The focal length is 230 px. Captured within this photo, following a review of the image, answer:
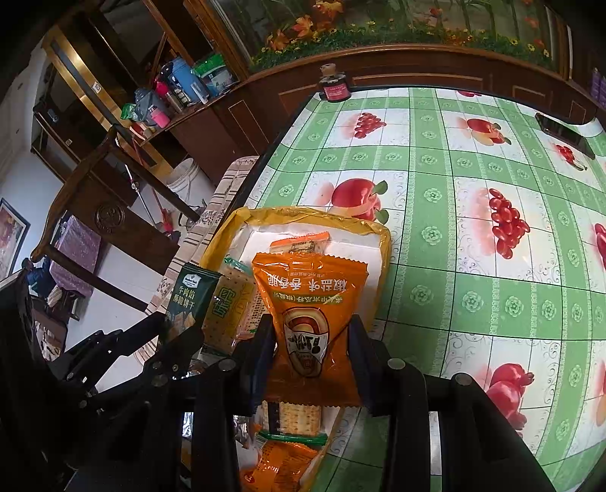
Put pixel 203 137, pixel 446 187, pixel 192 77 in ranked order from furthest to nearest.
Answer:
pixel 203 137 → pixel 192 77 → pixel 446 187

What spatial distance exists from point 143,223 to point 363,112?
26.49 inches

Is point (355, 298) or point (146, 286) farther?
point (146, 286)

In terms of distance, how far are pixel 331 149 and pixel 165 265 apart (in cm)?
63.0

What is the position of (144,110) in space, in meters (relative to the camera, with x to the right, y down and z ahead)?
(-1.066, -0.970, 0.982)

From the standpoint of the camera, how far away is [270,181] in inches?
13.32

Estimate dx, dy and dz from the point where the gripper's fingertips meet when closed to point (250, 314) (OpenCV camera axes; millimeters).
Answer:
(-55, 13, 75)

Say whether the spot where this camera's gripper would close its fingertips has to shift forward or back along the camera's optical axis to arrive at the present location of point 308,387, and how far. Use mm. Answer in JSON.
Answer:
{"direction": "back", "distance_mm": 26}

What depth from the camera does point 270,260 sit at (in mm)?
126

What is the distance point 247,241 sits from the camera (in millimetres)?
290

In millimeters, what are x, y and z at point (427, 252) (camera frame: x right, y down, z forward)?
(119, -8, 214)

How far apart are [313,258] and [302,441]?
155 mm

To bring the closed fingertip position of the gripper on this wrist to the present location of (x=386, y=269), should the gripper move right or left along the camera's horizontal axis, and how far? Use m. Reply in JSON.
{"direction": "right", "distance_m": 0.064}

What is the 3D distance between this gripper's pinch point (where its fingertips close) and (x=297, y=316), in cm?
1.8

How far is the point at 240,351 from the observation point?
0.088 m

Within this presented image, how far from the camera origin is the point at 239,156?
4.347 feet

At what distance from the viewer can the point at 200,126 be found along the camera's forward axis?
3.688ft

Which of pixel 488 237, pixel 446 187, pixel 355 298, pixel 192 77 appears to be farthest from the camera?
pixel 192 77

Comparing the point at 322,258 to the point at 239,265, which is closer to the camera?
the point at 322,258

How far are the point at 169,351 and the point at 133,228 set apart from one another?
0.638 meters

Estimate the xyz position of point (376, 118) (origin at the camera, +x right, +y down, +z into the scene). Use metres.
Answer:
(0.121, -0.256, 0.350)

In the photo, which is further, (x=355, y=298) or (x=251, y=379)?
(x=355, y=298)

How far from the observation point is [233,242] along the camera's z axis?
0.897ft

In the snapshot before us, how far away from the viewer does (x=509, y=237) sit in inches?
7.22

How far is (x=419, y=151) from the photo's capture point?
28.0cm

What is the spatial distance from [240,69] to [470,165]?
127.4 cm

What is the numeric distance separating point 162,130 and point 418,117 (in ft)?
5.061
